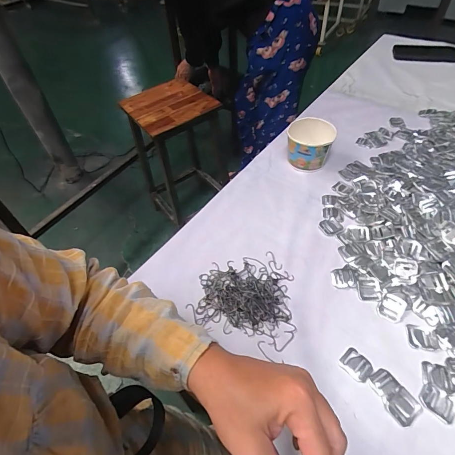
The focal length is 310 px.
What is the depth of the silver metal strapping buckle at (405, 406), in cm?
36.0
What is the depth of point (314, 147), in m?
0.604
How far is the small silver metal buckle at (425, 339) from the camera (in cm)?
40.9
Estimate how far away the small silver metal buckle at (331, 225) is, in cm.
54.3
